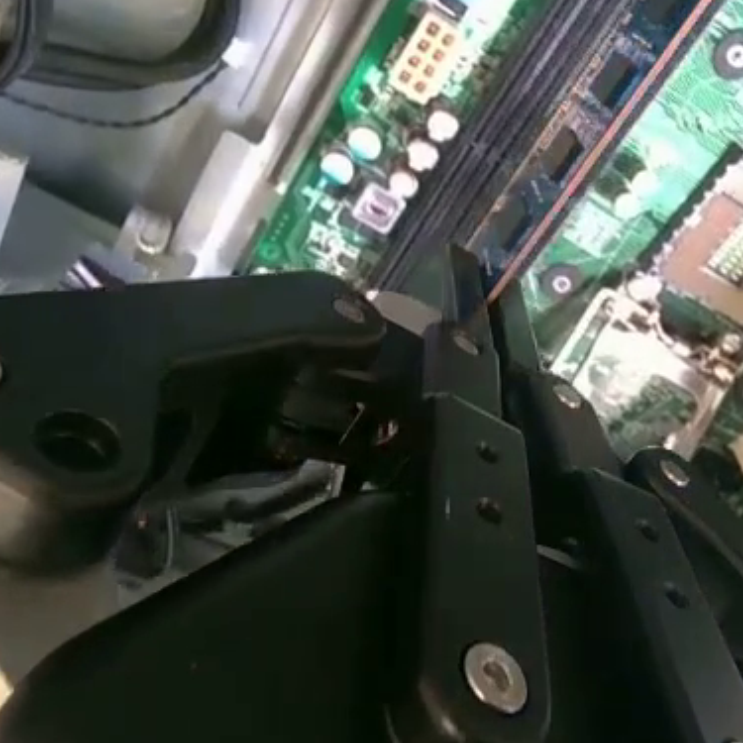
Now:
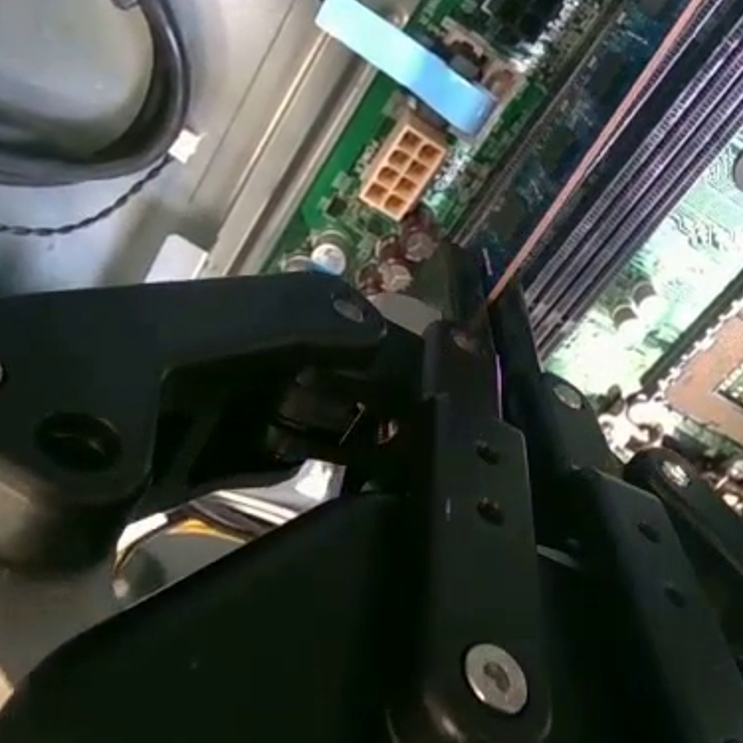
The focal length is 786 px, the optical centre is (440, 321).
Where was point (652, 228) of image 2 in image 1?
[642, 113]
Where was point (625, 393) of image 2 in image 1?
[624, 270]
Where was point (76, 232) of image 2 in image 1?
[144, 128]
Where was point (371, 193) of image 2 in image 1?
[401, 78]
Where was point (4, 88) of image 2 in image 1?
[82, 5]
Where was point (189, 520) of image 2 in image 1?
hidden
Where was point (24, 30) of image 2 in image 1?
out of view
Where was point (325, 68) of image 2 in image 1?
out of view
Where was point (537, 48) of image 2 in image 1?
out of view
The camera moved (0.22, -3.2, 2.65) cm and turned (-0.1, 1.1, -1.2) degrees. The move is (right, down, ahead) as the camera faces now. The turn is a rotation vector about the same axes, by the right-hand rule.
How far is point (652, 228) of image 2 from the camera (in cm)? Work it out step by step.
In image 1: (642, 113)
Lens distortion: small
Corrected for the turn = (642, 113) rotated by (0.1, -1.1, 1.2) degrees = (630, 117)
Parallax in y = 117 - 228 = -111 px
Pixels from centre = 117 - 321 = -204 px
Depth = (focal length * move down - pixels from centre * move ahead) / parallax = (786 * (-3.2) - (-204) * 2.65) / (-111) = (-2515.2 - (-540.6)) / (-111) = -1974.6 / (-111) = 17.8 cm
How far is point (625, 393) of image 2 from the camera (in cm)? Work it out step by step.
In image 1: (624, 270)
Lens distortion: small
Corrected for the turn = (624, 270) rotated by (0.1, -1.1, 1.2) degrees = (609, 273)
Parallax in y = 273 - 393 = -120 px
Pixels from centre = 273 - 321 = -48 px
Depth = (focal length * move down - pixels from centre * move ahead) / parallax = (786 * (-3.2) - (-48) * 2.65) / (-120) = (-2515.2 - (-127.2)) / (-120) = -2388 / (-120) = 19.9 cm
